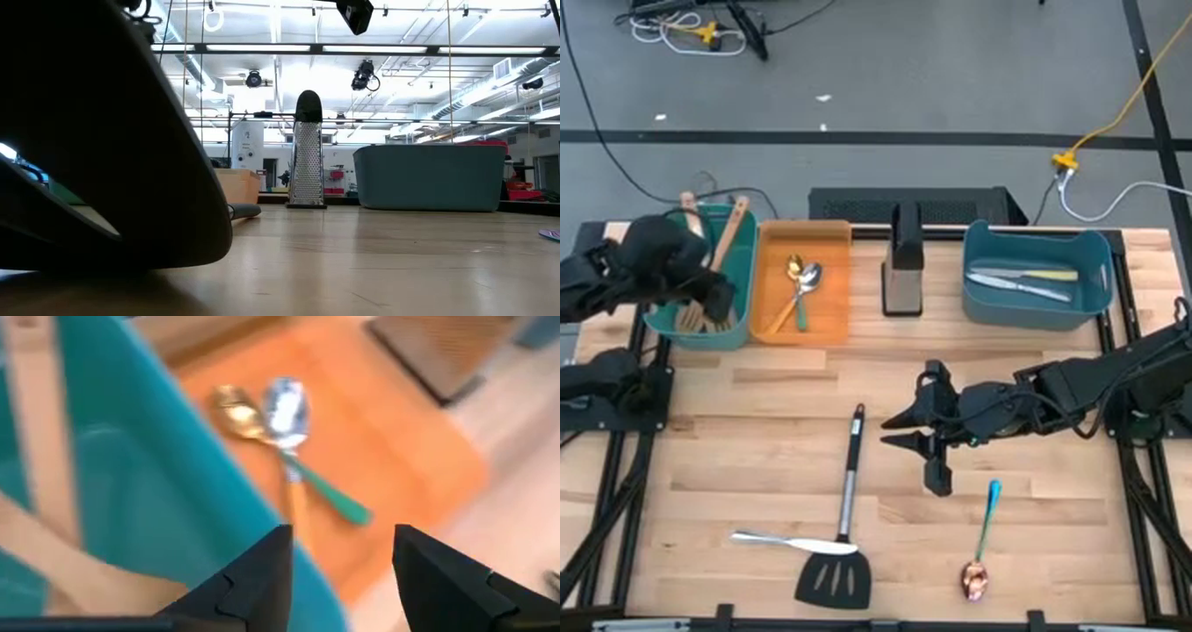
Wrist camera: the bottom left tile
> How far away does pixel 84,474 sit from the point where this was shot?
30cm
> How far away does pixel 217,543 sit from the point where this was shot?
29cm
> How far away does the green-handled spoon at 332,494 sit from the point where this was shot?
32cm
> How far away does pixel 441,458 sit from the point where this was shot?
36cm
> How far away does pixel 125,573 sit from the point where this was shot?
22cm
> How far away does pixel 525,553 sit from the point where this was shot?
34cm
